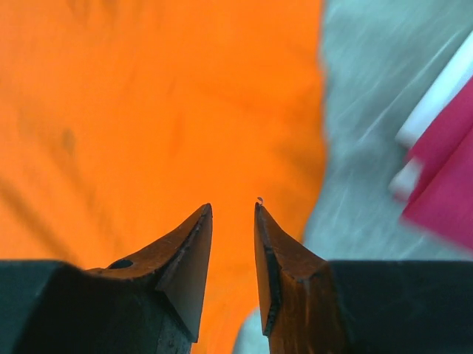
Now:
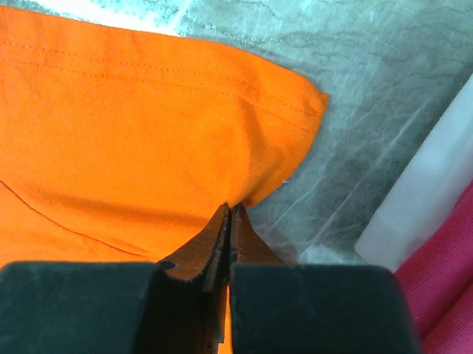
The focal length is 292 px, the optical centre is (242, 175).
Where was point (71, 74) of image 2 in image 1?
out of view
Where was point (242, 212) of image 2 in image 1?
on the gripper
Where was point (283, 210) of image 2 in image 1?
[350, 104]
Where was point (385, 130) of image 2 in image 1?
[428, 49]
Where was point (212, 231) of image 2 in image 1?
on the gripper
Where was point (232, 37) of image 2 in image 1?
out of view
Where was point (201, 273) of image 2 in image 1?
on the gripper
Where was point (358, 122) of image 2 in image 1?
[411, 41]
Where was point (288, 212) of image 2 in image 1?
[353, 106]
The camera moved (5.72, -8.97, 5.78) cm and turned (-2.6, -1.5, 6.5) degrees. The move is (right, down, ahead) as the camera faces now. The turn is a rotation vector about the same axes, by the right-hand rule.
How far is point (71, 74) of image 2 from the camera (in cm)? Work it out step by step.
In image 1: out of view, so can't triangulate
Depth by eye ≈ 13.0 cm
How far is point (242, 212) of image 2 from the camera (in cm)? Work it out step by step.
In image 1: it moves with the camera, so can't triangulate
Depth by eye ≈ 13.3 cm
